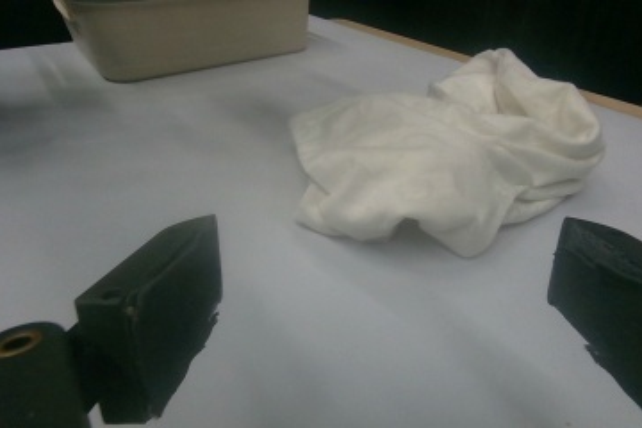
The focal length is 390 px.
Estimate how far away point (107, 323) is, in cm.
6.1
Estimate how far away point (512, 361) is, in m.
0.17
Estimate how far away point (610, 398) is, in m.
0.15
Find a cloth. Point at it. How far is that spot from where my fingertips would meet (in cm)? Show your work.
Where the fingertips would meet: pixel (376, 236), depth ≈ 11.2 cm
Cloth: pixel (450, 168), depth ≈ 19.5 cm
Ahead = object depth − fingertip depth = 19.5 − 11.2 = 8.3 cm
Right of the fingertips ≈ 4.4 cm
Down from the fingertips ≈ -2.9 cm
Distance = √(ahead² + right² + down²) = √(8.3² + 4.4² + (-2.9)²) = 9.8 cm
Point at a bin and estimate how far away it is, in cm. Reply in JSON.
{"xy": [189, 34], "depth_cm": 39.7}
